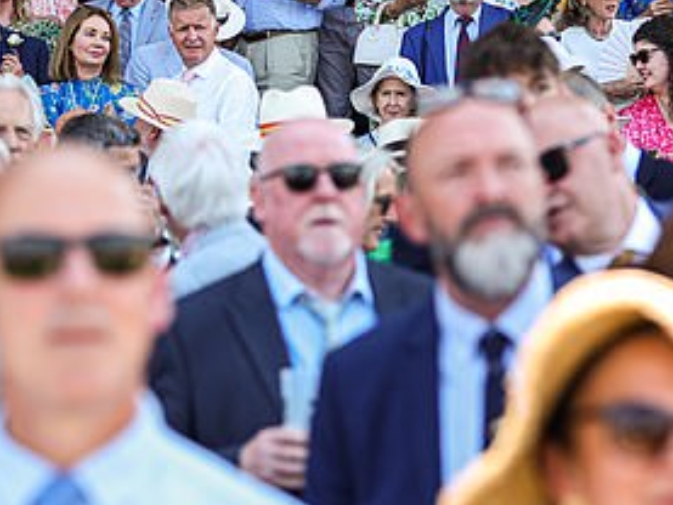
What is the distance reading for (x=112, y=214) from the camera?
3436 mm

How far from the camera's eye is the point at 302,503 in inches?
209

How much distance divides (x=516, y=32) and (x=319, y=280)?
4.01 ft

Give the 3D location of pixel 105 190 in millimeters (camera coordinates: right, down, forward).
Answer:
(-293, -79, 3468)

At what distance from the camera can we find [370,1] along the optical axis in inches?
552

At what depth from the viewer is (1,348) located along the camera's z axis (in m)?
3.45

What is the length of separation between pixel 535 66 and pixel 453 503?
137 inches

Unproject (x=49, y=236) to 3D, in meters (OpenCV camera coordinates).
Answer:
(-0.35, -0.02, 3.39)

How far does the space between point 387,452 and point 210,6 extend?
8.52 metres

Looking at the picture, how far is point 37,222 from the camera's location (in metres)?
3.41

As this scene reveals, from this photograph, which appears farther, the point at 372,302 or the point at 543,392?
the point at 372,302

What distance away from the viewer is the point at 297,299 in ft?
19.5

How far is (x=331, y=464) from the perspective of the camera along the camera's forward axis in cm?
489

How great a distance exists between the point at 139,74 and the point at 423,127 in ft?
28.1

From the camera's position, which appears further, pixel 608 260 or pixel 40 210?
pixel 608 260

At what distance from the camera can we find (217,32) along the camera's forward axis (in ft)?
44.5

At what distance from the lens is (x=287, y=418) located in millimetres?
5844

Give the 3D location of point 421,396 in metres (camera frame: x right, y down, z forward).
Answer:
(0.15, 0.25, 4.81)

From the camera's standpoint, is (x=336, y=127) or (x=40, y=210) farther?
(x=336, y=127)

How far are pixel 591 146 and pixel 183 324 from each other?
3.35 feet

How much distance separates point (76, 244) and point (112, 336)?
0.41ft
